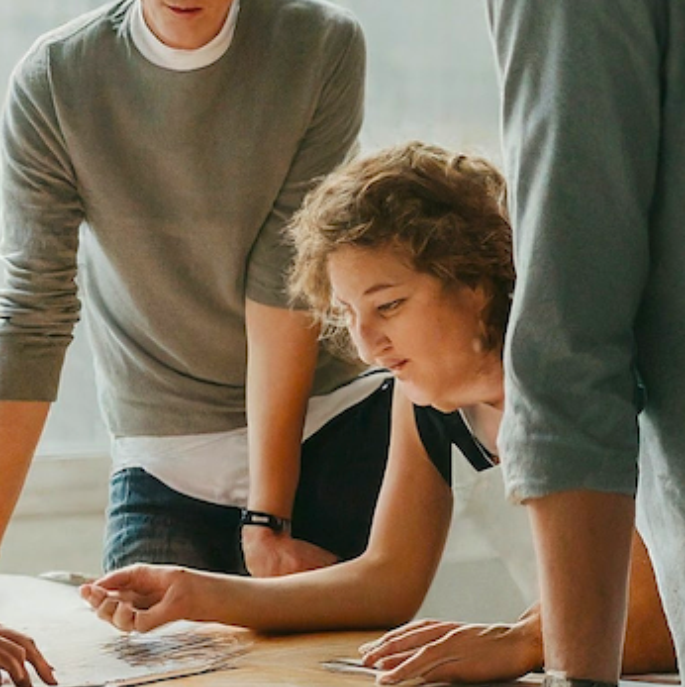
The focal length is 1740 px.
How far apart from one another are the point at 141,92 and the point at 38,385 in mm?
453

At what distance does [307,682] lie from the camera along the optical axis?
1.76 meters

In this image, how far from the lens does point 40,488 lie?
379cm

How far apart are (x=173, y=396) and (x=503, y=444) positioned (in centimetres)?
144

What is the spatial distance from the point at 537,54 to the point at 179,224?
4.61ft

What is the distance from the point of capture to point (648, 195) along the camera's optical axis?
1.18m

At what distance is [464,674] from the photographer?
1.77 metres

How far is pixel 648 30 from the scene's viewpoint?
3.85 ft

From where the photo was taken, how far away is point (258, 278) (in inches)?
98.5

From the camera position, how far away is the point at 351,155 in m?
2.62

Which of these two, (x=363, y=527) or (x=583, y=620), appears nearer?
(x=583, y=620)

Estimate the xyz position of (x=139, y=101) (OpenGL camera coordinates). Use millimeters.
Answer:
(-296, 353, -2531)

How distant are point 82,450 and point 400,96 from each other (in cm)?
115

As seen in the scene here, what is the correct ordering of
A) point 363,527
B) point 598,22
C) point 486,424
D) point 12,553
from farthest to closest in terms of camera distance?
1. point 12,553
2. point 363,527
3. point 486,424
4. point 598,22

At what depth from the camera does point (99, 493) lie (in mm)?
3858

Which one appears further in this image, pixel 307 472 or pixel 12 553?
pixel 12 553

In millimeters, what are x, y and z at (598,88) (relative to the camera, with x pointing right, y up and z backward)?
(172, 172, -1168)

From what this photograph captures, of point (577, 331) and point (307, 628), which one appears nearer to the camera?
point (577, 331)

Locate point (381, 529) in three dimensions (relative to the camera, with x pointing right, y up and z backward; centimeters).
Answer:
(5, -23, -215)

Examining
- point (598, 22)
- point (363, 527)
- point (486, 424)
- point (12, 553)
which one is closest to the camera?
point (598, 22)

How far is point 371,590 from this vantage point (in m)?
2.11

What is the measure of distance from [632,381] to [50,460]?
275 centimetres

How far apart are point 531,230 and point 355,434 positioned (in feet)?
4.37
